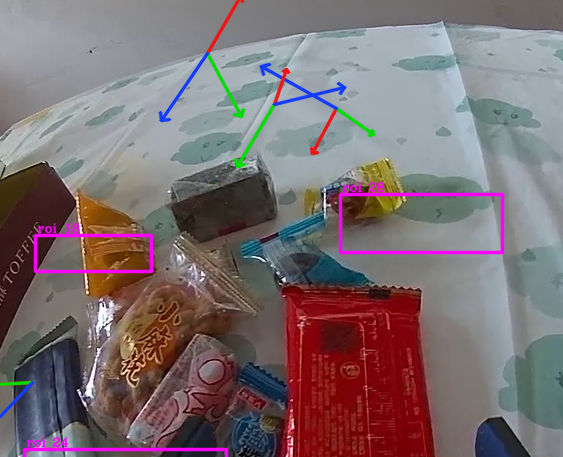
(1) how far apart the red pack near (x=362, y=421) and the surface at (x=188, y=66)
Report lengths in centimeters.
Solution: The direct distance between the red pack near (x=362, y=421) and the surface at (x=188, y=66) works out to 55.0 cm.
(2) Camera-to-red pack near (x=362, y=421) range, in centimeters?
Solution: The range from the camera to the red pack near (x=362, y=421) is 12.7 cm.
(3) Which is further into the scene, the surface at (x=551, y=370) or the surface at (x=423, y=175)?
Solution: Checking the surface at (x=551, y=370) against the surface at (x=423, y=175), the farther from the camera turns out to be the surface at (x=423, y=175).
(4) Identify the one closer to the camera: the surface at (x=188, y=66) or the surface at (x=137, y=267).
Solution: Comparing how far the surface at (x=188, y=66) and the surface at (x=137, y=267) are from the camera, the nearer is the surface at (x=137, y=267).
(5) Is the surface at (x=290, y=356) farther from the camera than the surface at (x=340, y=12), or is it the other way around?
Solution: As for the surface at (x=290, y=356) and the surface at (x=340, y=12), the farther away is the surface at (x=340, y=12).
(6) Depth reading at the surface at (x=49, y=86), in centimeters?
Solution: From where the picture was taken, the surface at (x=49, y=86) is about 148.4 cm away.
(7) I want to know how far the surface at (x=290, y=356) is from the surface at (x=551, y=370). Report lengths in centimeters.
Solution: Measured in 3D, the distance from the surface at (x=290, y=356) to the surface at (x=551, y=370) is 11.1 cm.
